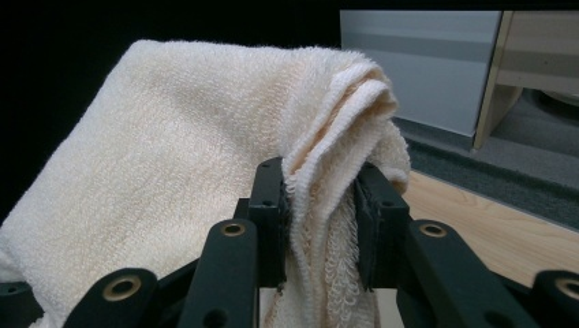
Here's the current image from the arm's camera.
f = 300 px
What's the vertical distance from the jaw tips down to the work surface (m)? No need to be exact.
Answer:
0.25
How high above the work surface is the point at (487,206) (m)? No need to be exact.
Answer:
0.00
